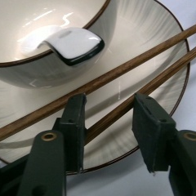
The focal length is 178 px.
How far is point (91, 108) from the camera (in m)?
0.146
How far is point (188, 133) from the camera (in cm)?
6.8
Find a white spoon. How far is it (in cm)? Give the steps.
Position in the image: (75, 43)
Edge pixels: (56, 54), (96, 34)
Size in pixels = √((96 - 56)² + (54 - 34)²) = 45 px
True size ≈ 1.7 cm
Distance from the camera = focal length × true size / size in pixels = 178 × 1.7 / 45 = 6.7 cm
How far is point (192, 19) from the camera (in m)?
0.173
